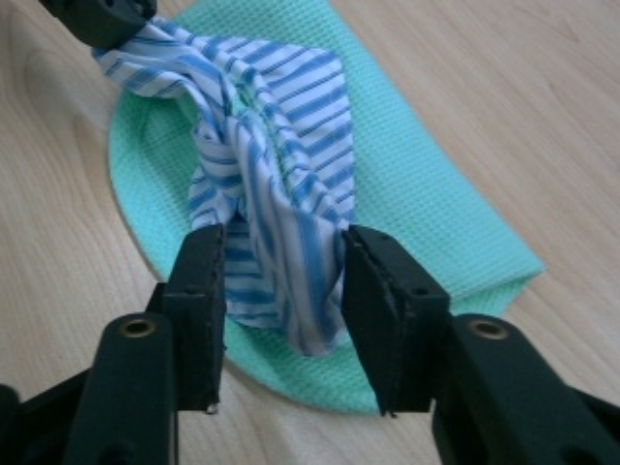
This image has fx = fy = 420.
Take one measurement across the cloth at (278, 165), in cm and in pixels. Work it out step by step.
True size ≈ 6.6 cm
Edges: (190, 211), (351, 129)
Apparent size = √((351 − 190)² + (211 − 129)²) = 181 px
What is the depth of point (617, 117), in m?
0.23
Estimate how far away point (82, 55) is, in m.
0.19
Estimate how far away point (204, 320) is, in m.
0.07
